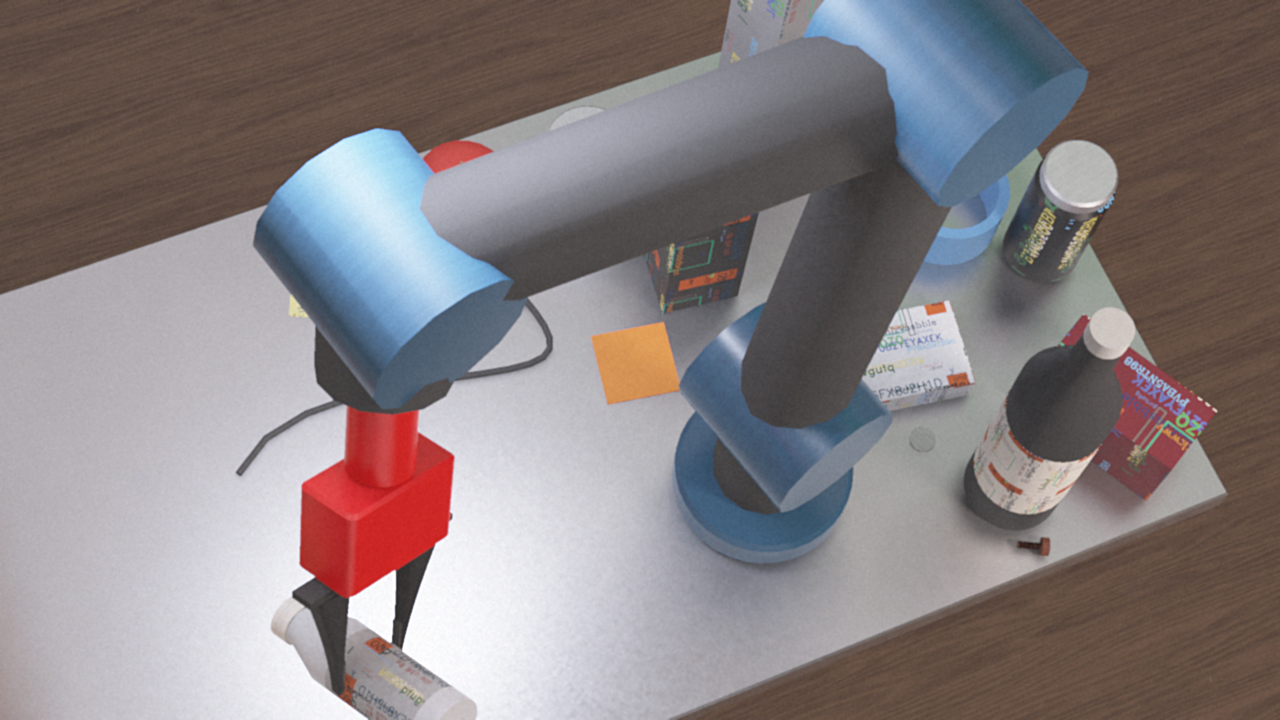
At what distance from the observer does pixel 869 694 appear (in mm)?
2275

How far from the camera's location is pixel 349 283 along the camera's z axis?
116.0 cm

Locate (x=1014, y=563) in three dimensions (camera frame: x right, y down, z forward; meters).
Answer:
(0.289, 0.157, 1.695)

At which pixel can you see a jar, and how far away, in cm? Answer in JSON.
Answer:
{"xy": [1060, 211], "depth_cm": 168.2}

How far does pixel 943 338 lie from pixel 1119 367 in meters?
0.139

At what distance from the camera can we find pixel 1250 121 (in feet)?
8.460

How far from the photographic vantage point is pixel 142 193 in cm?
244.7

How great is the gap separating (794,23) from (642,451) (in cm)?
34.9

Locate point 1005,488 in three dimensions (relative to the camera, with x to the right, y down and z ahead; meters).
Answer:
(0.273, 0.096, 1.640)

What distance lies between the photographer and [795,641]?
1.659m

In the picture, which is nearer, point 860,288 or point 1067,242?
point 860,288

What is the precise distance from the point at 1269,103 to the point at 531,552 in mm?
1313

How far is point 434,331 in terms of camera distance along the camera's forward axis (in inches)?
45.71

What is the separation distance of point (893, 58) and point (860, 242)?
165 millimetres

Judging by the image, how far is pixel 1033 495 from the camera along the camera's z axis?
1.632 metres

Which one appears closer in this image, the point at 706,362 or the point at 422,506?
the point at 422,506

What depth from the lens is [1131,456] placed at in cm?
168.4

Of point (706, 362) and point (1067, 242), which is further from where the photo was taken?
point (1067, 242)
